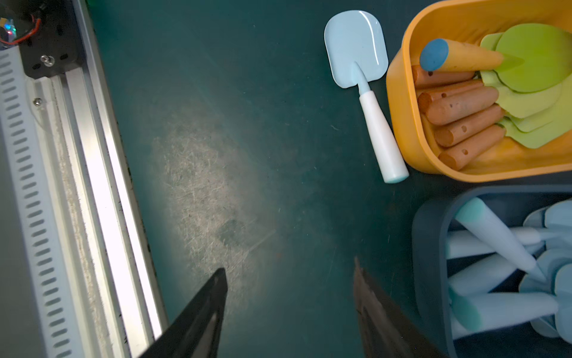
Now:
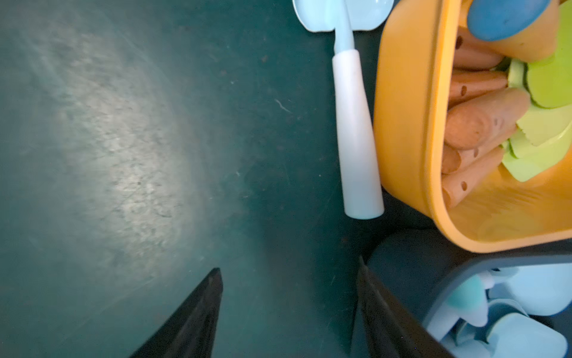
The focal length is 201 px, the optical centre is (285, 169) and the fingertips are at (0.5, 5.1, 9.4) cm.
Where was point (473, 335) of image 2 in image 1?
[537, 288]
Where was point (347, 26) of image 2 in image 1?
[364, 80]
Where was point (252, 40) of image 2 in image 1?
[315, 99]
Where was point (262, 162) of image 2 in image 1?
[328, 159]
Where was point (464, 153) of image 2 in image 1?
[453, 130]
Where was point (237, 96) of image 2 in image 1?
[310, 127]
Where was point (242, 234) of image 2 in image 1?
[321, 204]
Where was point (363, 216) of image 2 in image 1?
[395, 180]
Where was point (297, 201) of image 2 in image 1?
[352, 181]
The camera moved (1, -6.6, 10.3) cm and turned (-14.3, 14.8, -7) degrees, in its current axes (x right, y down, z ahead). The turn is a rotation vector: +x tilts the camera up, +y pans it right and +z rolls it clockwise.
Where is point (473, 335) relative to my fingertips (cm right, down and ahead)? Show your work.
Same point in image 1: (537, 288)
Lens distortion: small
Corrected for the turn = (537, 288) rotated by (14.3, -14.8, 7) degrees = (410, 229)
Disparity in y = 229 - 335 = -106 px
Pixels from centre = 229 - 169 = 60 px
Depth = (focal length * move down - pixels from centre * move ahead) / disparity = (201 * (-6.6) - 60 * 10.3) / (-106) = (-1326.6 - 618) / (-106) = -1944.6 / (-106) = 18.3 cm
Right of the camera: about 17.1 cm
Down from the camera: about 14.1 cm
From the fingertips = (right, down, depth) - fingertips = (17.1, 14.1, 18.3) - (0.5, 5.1, 9.4) = (16.6, 9.0, 8.9) cm
Between the fingers? no
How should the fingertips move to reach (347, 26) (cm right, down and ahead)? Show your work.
Same point in image 1: (364, 80)
Lens distortion: small
Corrected for the turn = (364, 80) rotated by (14.3, -14.8, 7) degrees = (329, 30)
Disparity in x = 329 - 347 = -18 px
Pixels from centre = 329 - 285 = 44 px
Depth = (focal length * move right - pixels from centre * move ahead) / disparity = (201 * 1 - 44 * 10.3) / (-18) = (201 - 453.2) / (-18) = -252.2 / (-18) = 14.0 cm
Right of the camera: about 4.3 cm
Down from the camera: about -9.3 cm
From the fingertips = (right, down, depth) - fingertips = (4.3, -9.3, 14.0) - (0.5, 5.1, 9.4) = (3.8, -14.4, 4.6) cm
Between the fingers? no
